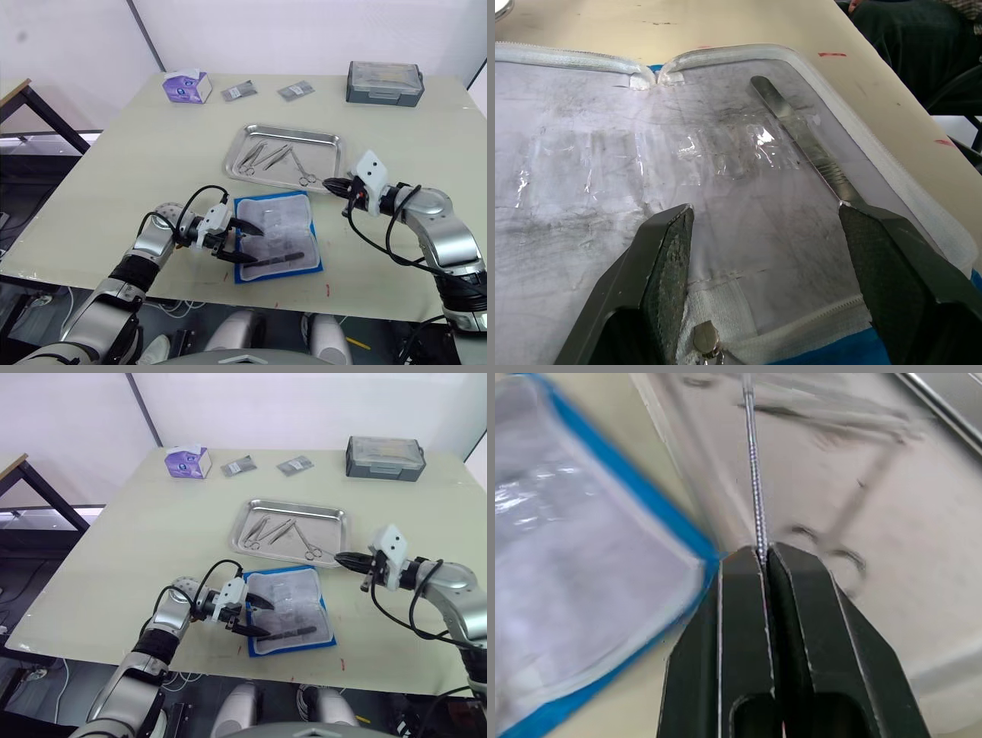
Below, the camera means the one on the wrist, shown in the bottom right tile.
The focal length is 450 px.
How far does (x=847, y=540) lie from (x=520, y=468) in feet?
0.54

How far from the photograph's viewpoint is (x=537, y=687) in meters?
0.15

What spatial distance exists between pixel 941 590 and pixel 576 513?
0.17m

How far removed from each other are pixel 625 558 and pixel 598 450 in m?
0.07

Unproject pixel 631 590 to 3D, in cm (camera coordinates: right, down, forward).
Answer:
(-4.4, 1.4, 17.9)

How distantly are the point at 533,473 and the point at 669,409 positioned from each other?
0.09 metres

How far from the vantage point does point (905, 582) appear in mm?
211

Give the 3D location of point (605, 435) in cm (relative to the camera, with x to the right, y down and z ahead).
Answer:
(-7.3, -6.6, 23.9)

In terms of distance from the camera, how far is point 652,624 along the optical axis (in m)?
0.17

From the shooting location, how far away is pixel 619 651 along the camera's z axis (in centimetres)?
16.3

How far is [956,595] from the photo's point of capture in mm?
212

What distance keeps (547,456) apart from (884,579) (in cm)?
17.7

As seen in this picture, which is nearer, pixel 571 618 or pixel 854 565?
pixel 571 618

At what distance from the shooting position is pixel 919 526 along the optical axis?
0.23m

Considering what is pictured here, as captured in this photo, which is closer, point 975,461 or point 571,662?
point 571,662

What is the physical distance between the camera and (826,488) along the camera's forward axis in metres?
0.24

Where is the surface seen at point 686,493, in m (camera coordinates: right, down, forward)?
(-0.026, -0.031, 0.221)

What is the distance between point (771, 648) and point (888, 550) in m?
0.17

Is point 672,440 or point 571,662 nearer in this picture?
point 571,662

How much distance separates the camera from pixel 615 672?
0.532 ft

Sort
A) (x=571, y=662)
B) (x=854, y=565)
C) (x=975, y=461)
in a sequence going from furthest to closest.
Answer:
(x=975, y=461)
(x=854, y=565)
(x=571, y=662)

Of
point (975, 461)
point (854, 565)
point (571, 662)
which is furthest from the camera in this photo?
point (975, 461)

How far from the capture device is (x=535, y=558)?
0.595 feet
